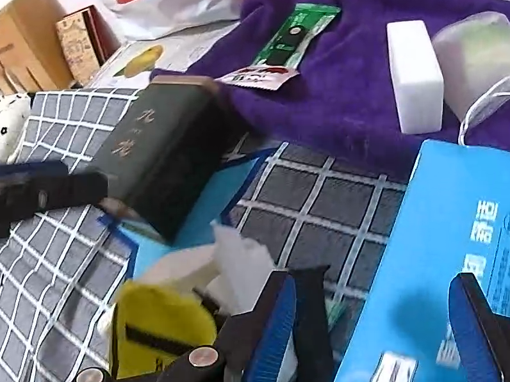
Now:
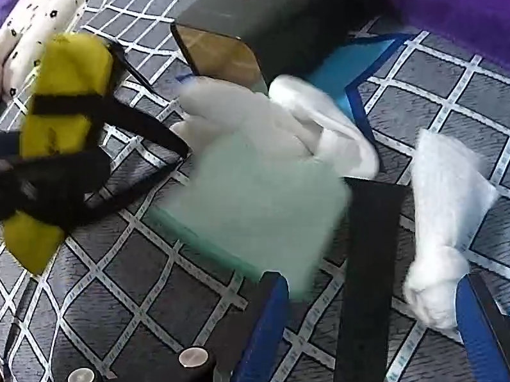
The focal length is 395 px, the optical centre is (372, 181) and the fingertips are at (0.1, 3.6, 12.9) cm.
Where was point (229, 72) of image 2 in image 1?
[129, 218]
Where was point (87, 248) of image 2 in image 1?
[54, 371]
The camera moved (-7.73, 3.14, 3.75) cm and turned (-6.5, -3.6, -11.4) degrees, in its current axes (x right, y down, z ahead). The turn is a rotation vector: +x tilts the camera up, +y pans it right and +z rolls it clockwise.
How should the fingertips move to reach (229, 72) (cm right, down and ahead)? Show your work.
Match in image 1: (129, 218)
Lens distortion: too large to triangulate
Depth ~ 23.1 cm
Right of the camera ~ -9.0 cm
Down from the camera ~ -6.9 cm
Offset = (right, down, depth) - fingertips = (-9.0, -6.9, 23.1) - (0.1, 3.6, 12.9) = (-9.1, -10.5, 10.2) cm
Would closing now pinch that exact spot? no
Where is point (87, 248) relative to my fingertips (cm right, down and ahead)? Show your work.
Match in image 1: (54, 371)
Lens distortion: too large to triangulate
Depth ~ 19.4 cm
Right of the camera ~ -17.5 cm
Down from the camera ~ 4.1 cm
Offset = (right, down, depth) - fingertips = (-17.5, 4.1, 19.4) - (0.1, 3.6, 12.9) = (-17.6, 0.5, 6.5) cm
Would closing now pinch that exact spot? no
